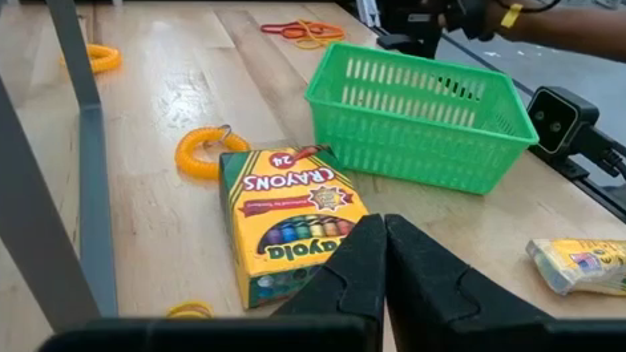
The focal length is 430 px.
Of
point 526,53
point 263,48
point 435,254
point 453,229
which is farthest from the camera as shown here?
point 526,53

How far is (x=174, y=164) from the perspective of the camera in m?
0.30

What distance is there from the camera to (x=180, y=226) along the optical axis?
0.26 m

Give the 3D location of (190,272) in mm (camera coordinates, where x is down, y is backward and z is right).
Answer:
(50, -229, -63)

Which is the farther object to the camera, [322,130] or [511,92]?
[511,92]

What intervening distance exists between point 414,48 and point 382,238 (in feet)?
1.61

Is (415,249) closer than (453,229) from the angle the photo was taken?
Yes

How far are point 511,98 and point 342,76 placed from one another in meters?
0.14

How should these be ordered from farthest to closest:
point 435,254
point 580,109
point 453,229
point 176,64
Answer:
point 176,64
point 580,109
point 453,229
point 435,254

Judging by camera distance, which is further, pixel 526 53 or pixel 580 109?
pixel 526 53

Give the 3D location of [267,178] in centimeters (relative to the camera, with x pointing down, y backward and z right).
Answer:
(0.1, -25.3, -2.6)

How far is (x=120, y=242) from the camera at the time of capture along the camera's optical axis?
0.794 ft

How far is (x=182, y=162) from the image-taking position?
0.29 m

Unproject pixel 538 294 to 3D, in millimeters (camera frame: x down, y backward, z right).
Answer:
(67, -236, 128)

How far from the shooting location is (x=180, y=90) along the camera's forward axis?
0.39 metres

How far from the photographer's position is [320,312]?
0.06 meters

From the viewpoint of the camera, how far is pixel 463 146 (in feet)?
0.90

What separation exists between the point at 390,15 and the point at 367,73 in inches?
15.27

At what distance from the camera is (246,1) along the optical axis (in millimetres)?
607

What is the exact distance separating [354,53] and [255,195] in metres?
0.18

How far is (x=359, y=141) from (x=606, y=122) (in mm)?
2529

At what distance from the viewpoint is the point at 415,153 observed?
288 mm

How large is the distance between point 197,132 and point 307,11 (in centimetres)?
36.1
